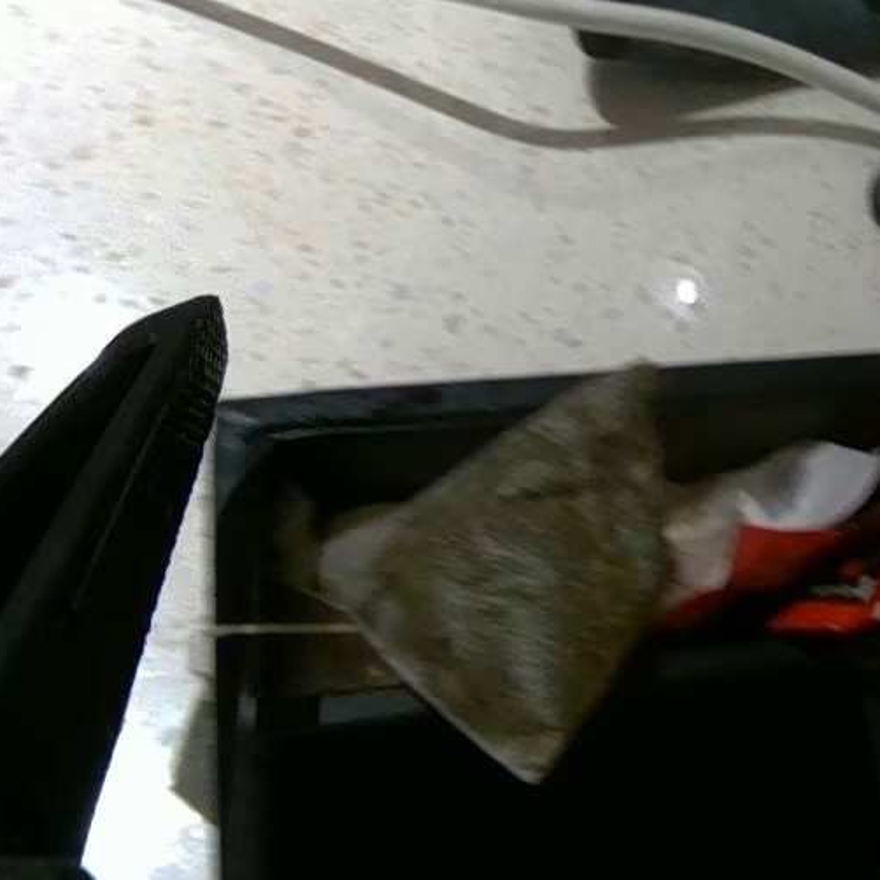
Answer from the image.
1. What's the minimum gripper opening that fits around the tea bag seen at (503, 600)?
approximately 38 millimeters
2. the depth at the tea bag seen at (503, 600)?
approximately 129 millimeters
